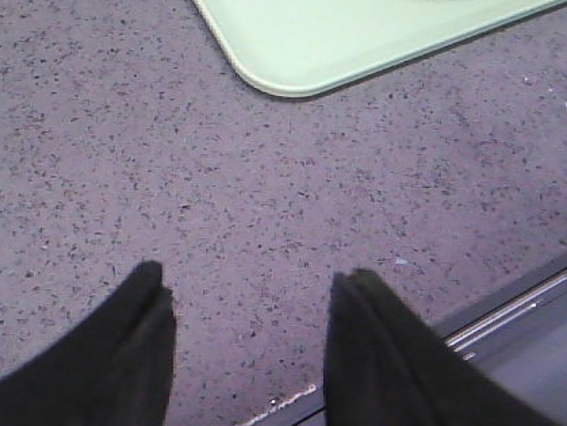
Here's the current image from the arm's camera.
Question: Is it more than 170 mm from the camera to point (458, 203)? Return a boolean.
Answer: true

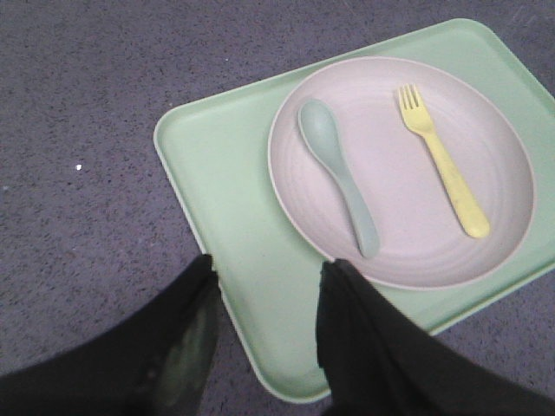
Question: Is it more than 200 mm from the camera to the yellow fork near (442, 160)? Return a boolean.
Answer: true

